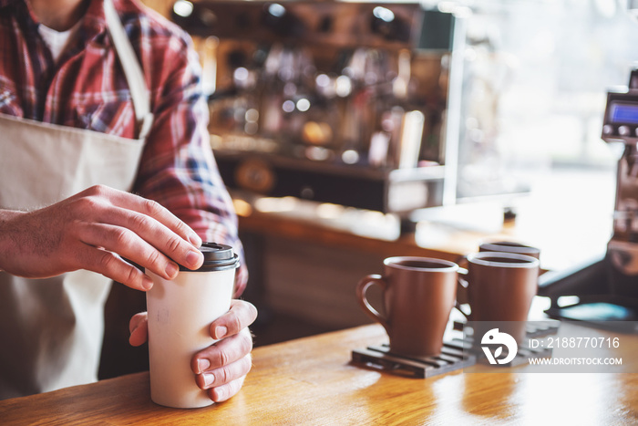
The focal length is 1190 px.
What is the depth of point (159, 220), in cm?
116.6
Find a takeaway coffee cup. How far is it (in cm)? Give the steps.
Location: (187, 325)
Edge pixels: (161, 403), (212, 243)
Span in pixels = √((212 - 161)² + (403 - 243)²) = 168 px
True span ≈ 16.6 cm
Distance = focal length × true span / span in pixels = 1190 × 16.6 / 168 = 117.6 cm
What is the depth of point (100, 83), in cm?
164.2
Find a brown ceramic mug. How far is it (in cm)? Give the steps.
Location: (413, 302)
Edge pixels: (413, 257), (413, 355)
Span in pixels = 355 - 257 = 98 px
True span ≈ 11.0 cm
Distance = focal length × true span / span in pixels = 1190 × 11.0 / 98 = 133.6 cm
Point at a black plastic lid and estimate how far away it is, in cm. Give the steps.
Location: (216, 258)
Edge pixels: (180, 265), (236, 254)
Span in pixels = √((236 - 180)² + (265 - 254)²) = 57 px
True span ≈ 5.6 cm
Distance = focal length × true span / span in pixels = 1190 × 5.6 / 57 = 116.9 cm
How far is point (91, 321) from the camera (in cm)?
164.3
